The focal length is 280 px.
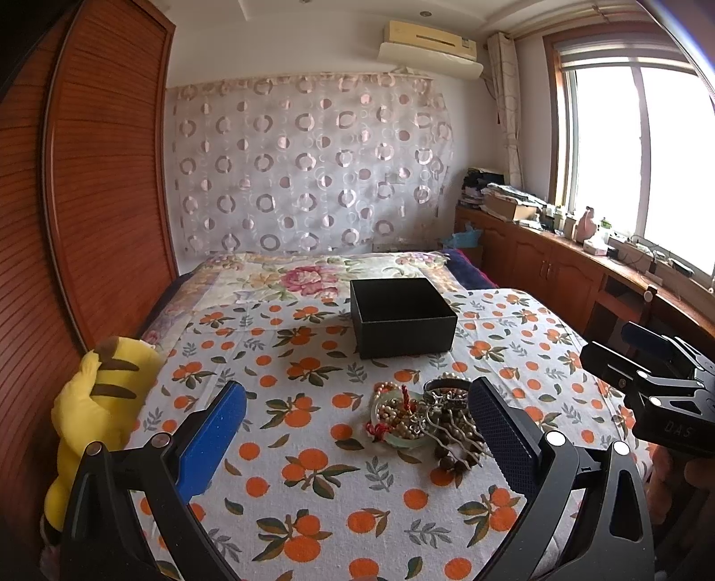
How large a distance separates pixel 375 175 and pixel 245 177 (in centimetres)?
101.5

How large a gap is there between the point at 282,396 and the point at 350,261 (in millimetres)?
1180

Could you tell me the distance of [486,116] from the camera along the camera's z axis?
1.839 metres

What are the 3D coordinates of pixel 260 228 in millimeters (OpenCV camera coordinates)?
(-768, -603, 2029)

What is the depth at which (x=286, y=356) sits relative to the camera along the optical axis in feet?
1.153

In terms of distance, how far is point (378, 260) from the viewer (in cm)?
143.2

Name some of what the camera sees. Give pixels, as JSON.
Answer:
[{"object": "reddish slatted wooden wardrobe", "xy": [90, 201]}]

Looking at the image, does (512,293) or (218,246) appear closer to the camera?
(512,293)

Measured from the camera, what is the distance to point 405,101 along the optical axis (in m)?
1.728

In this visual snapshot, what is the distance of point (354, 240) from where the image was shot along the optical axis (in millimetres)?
2224

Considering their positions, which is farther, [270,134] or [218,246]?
[218,246]

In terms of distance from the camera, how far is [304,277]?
1.246m

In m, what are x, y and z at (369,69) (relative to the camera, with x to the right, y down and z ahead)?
(0.095, -1.847, 1.570)

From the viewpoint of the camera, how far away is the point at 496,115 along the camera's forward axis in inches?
72.07

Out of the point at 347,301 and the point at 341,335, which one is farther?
the point at 347,301

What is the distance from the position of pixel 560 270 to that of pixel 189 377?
1.657 meters

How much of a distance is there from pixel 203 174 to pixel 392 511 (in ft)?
7.531

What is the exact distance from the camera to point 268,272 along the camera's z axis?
130.3cm
